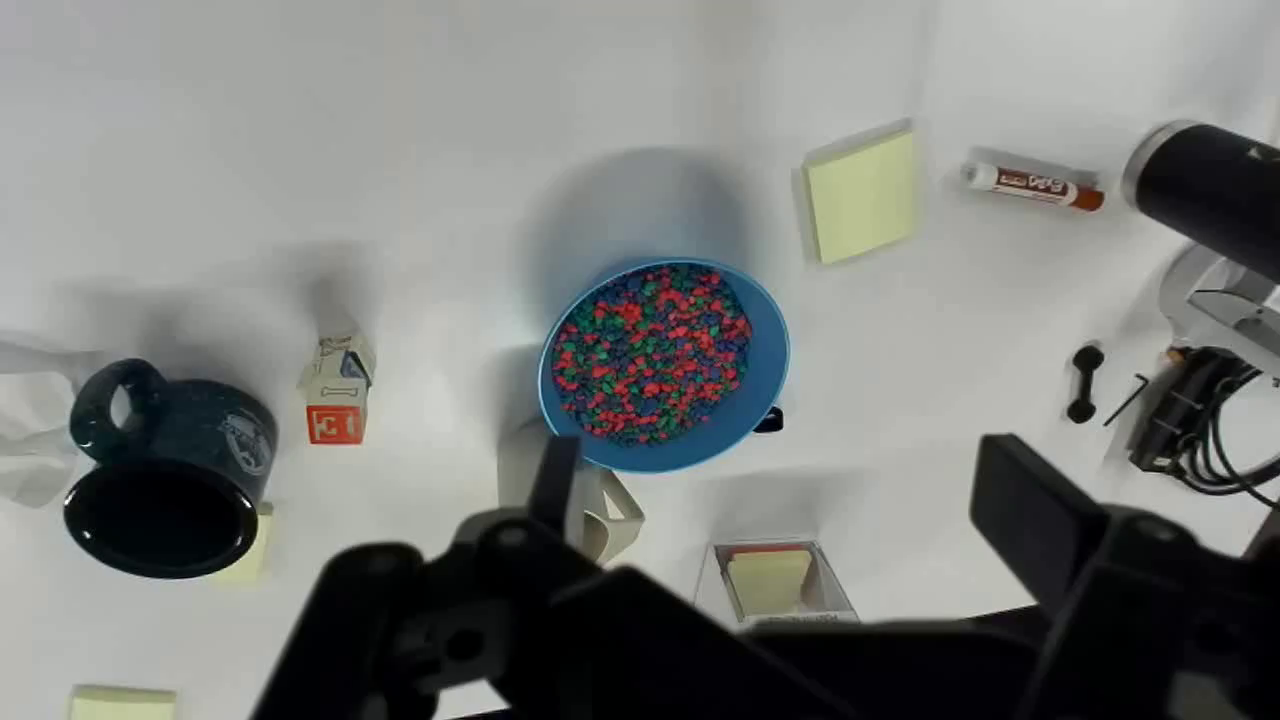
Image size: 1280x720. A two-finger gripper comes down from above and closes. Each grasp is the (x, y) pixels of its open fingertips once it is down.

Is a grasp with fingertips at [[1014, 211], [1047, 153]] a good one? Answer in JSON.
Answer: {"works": true}

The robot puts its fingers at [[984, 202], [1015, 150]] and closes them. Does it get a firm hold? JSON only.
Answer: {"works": true}

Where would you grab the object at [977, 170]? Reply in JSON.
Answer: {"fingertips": [[1020, 207], [1046, 159]]}

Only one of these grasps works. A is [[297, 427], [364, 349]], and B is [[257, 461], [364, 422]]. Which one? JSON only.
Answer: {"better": "A", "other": "finger_hits_object"}

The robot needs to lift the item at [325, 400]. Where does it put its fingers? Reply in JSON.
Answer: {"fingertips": [[286, 386], [382, 403]]}

